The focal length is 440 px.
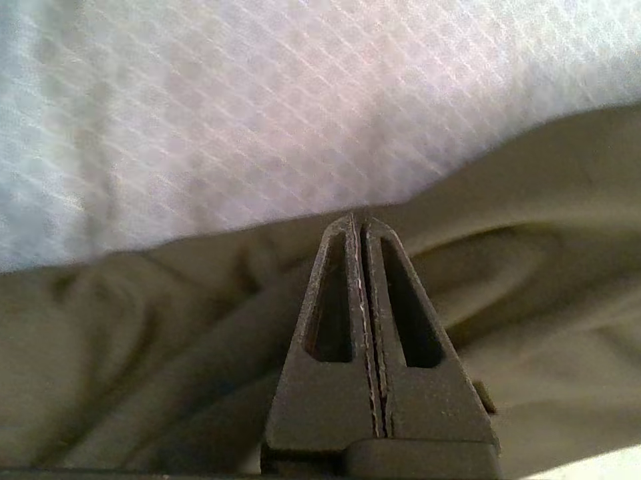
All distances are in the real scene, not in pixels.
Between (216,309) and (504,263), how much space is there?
0.120 meters

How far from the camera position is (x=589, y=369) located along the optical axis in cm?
20.2

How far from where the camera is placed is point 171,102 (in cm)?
13.6

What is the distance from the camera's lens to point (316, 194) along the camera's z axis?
162mm

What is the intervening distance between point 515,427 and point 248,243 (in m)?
0.157

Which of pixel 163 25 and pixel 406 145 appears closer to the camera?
pixel 163 25

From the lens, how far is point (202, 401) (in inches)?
5.62

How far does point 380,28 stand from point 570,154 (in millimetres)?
101

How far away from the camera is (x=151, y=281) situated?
144 mm

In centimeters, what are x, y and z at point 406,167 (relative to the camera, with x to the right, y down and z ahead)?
(3.4, -2.9, 17.4)

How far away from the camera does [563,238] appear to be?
19.4 cm

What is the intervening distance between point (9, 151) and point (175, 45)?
0.057 meters

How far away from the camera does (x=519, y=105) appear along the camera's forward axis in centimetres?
18.4

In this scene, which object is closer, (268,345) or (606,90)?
(268,345)

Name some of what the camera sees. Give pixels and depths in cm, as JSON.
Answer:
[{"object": "garment", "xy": [561, 266], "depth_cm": 19.6}]

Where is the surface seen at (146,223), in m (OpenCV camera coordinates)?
(-0.058, -0.005, 0.144)

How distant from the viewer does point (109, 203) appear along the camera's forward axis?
0.453 feet
